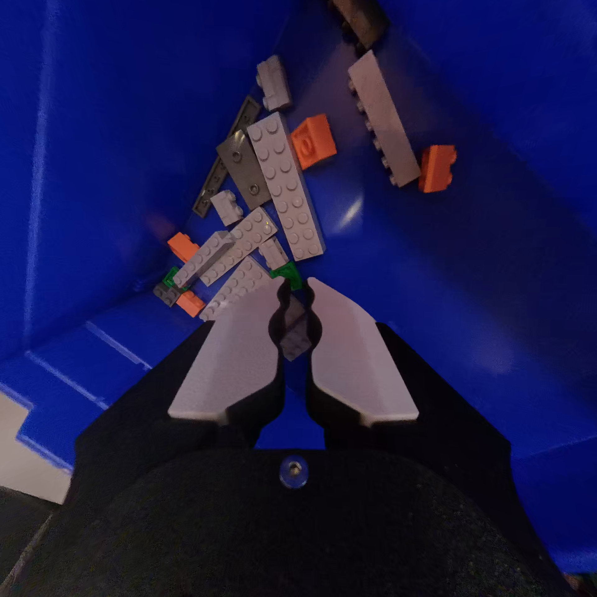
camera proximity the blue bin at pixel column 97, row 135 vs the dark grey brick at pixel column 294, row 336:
blue bin
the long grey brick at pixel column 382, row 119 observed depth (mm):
99
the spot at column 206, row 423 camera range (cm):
6.1
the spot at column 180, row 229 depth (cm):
15.0
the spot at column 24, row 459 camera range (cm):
29.6
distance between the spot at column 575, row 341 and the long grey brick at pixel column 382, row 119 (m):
0.142
